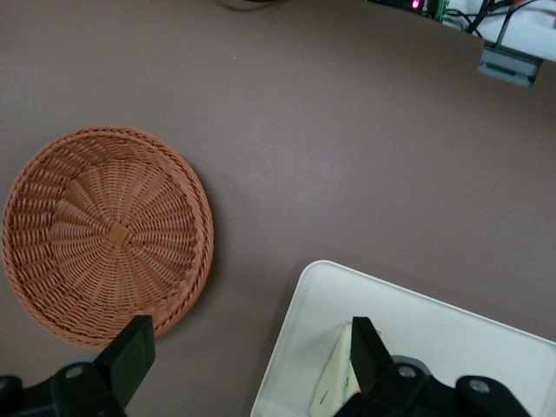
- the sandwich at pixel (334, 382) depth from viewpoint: 43.3cm
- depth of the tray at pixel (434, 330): 45.7cm
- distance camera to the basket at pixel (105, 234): 47.5cm
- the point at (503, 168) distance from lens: 45.7cm
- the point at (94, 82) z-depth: 50.0cm
